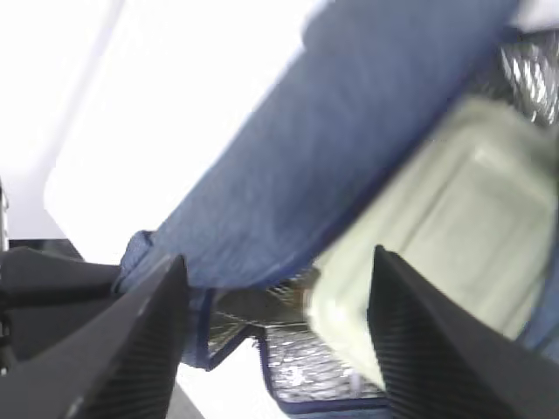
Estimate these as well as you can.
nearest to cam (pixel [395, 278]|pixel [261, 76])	pixel [395, 278]
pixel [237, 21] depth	0.455 m
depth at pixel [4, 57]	0.523 m
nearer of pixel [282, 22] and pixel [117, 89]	pixel [282, 22]
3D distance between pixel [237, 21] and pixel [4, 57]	0.297 m
